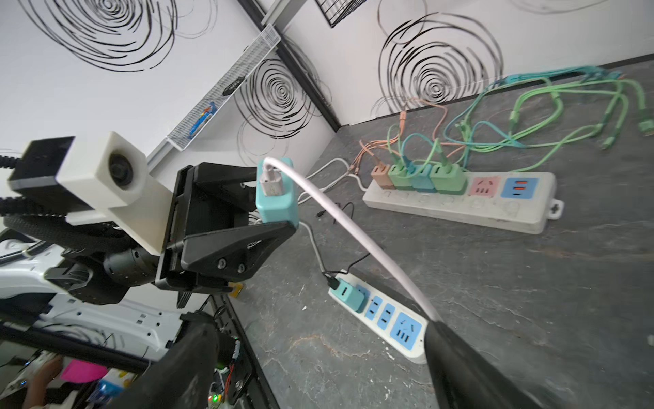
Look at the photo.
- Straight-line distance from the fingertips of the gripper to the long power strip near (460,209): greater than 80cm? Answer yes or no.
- No
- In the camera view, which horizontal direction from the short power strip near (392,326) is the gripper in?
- Left
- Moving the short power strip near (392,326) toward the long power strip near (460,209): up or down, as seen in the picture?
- Up
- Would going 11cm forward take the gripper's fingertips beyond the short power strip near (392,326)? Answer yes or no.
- No
